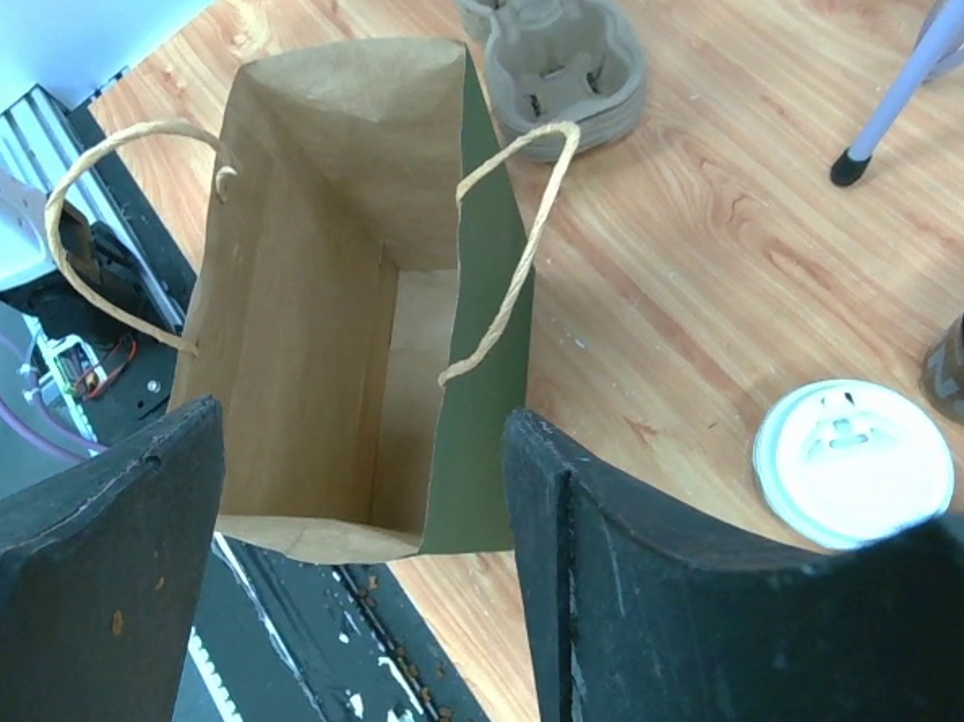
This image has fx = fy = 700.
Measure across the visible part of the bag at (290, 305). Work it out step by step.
True size ≈ 22.2 cm
Endpoints: (251, 542), (334, 44)
Apparent size = sqrt((334 - 251)^2 + (542 - 44)^2) = 505 px
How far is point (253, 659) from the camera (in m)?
0.511
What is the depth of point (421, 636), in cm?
49.2
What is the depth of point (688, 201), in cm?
52.3
